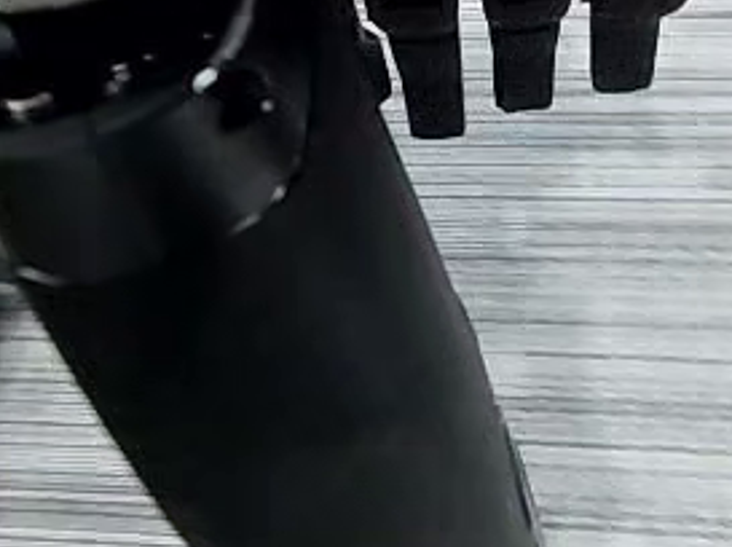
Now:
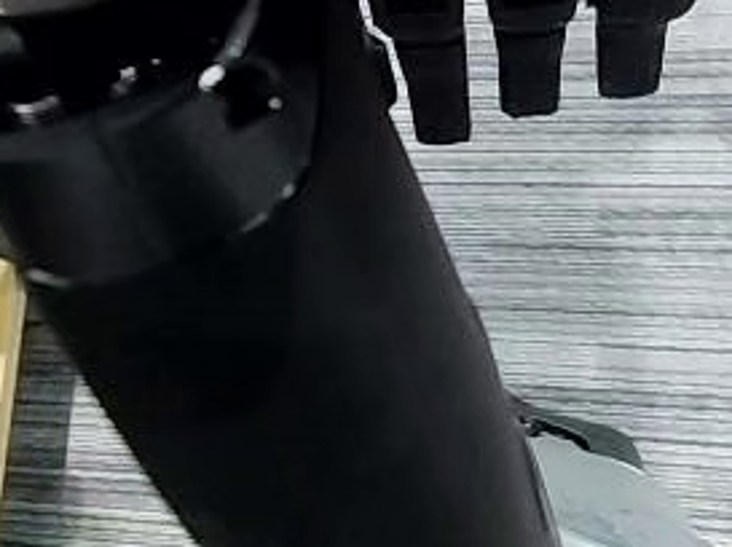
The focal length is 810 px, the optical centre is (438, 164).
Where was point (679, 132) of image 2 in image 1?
[603, 148]
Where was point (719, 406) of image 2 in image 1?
[638, 410]
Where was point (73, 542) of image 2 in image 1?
out of view
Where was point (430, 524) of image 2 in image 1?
on the gripper
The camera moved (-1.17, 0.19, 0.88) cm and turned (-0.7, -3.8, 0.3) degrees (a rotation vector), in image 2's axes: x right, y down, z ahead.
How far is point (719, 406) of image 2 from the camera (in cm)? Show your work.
Same point in image 1: (638, 410)
Lens distortion: small
With the camera's turn undone = (638, 410) rotated by (0.7, 3.8, -0.3) degrees = (696, 403)
Disparity in x = 696 - 719 = -23 px
Pixels from centre = 696 - 438 = 258 px
Depth = (focal length × move right - pixels from centre × move ahead) / disparity = (810 × (-1.17) - 258 × 0.88) / (-23) = (-947.7 - 227.04) / (-23) = -1174.74 / (-23) = 51.1 cm
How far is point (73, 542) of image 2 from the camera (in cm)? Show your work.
Same point in image 1: out of view, so can't triangulate
Depth by eye ≈ 57.5 cm
